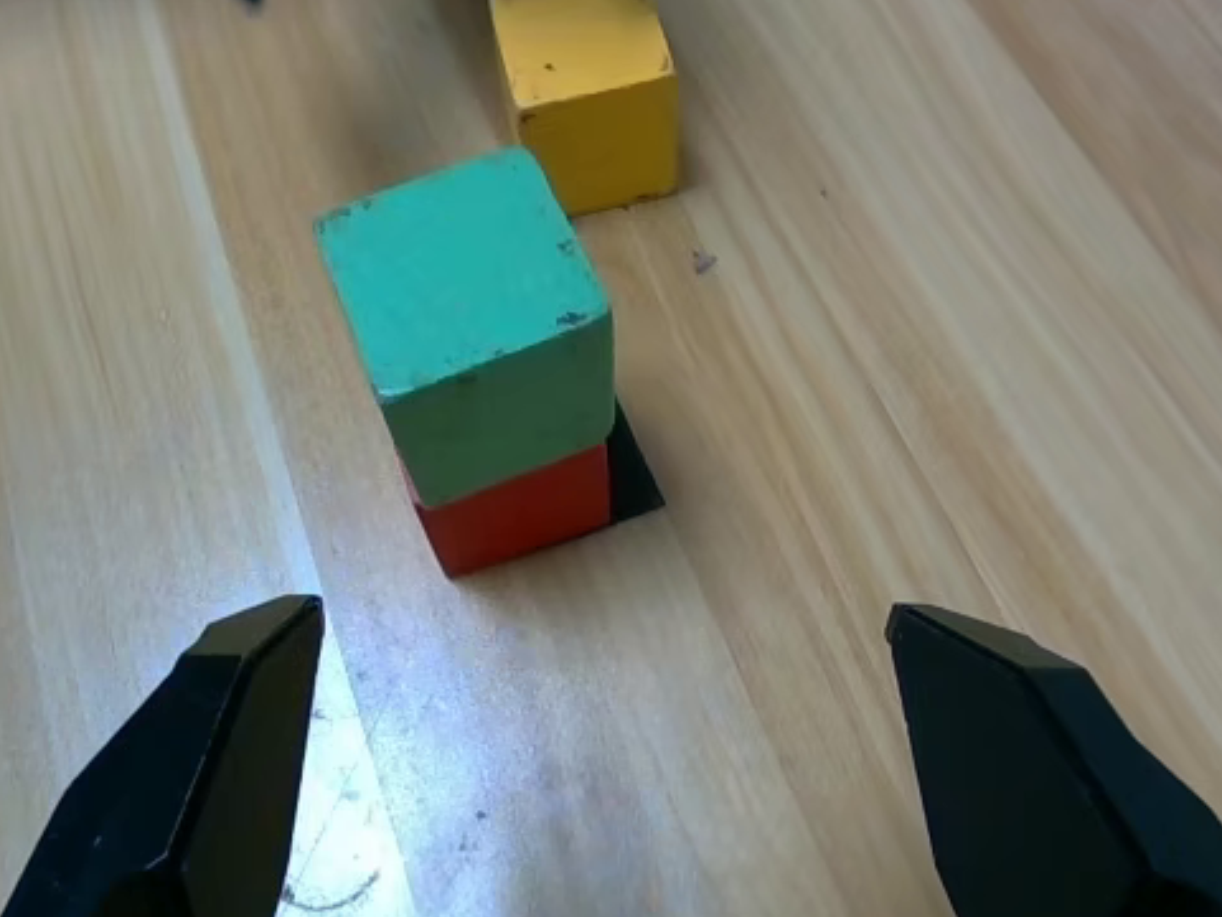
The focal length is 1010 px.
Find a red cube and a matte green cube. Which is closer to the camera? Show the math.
Red cube: at (517, 511), depth ≈ 21.1 cm
Matte green cube: at (473, 321), depth ≈ 16.6 cm
Comparison: 16.6 < 21.1
Closer to the camera: matte green cube
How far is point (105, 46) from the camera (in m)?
0.31
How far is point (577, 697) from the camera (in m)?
0.22
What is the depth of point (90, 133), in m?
0.30
